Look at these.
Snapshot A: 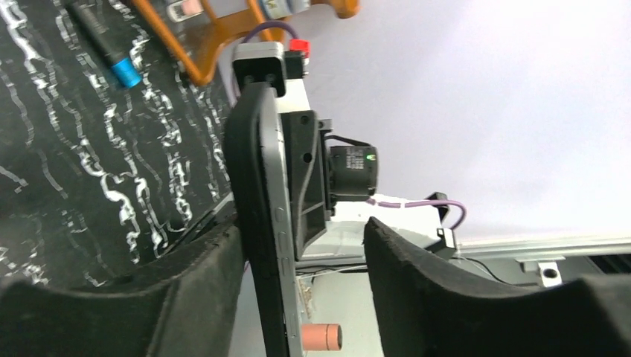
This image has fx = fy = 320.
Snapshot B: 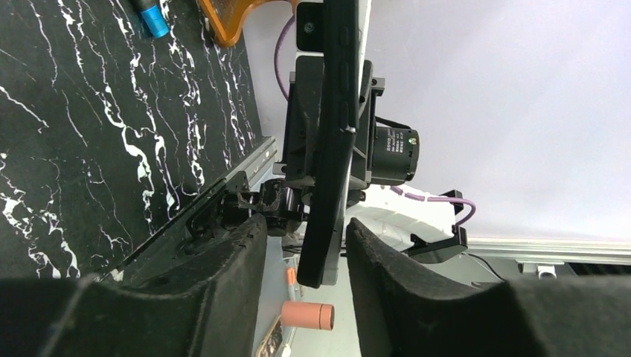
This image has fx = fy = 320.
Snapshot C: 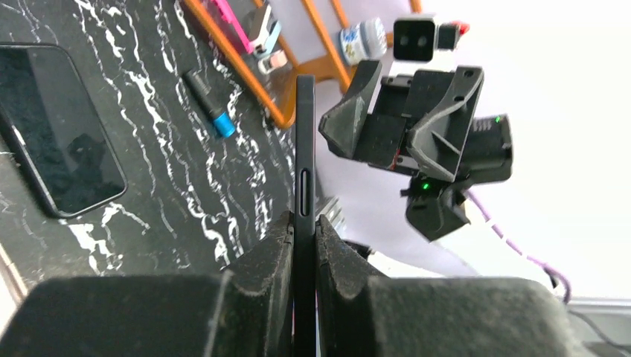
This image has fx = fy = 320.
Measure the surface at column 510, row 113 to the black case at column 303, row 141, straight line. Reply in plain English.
Best guess: 65.1 cm.
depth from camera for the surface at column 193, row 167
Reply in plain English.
The camera is 43.3 cm from the surface at column 193, row 167.
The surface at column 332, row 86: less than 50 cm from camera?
no
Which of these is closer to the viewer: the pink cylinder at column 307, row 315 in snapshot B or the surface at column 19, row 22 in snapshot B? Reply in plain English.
Closer: the surface at column 19, row 22 in snapshot B
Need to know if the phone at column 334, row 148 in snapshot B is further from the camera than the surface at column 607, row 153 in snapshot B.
no
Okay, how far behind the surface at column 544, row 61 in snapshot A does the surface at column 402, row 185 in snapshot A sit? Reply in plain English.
Roughly 15.8 cm.
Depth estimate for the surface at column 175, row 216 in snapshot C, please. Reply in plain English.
Somewhere near 39.5 cm.
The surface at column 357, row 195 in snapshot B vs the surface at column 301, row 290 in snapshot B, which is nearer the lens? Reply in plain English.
Should be the surface at column 357, row 195 in snapshot B.
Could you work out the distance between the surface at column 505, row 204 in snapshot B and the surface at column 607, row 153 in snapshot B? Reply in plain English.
Approximately 21.1 cm.
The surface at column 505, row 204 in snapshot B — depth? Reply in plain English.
About 74.3 cm.
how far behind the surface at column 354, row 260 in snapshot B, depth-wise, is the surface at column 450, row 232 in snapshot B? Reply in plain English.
The surface at column 450, row 232 in snapshot B is 36.4 cm farther back.
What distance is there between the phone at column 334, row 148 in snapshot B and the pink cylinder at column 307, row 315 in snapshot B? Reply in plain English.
Just about 79.3 cm.
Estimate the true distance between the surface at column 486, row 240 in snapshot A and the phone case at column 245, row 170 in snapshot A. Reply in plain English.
Best guess: 81.5 cm.
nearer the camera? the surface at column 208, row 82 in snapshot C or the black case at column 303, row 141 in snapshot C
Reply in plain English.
The black case at column 303, row 141 in snapshot C, I think.
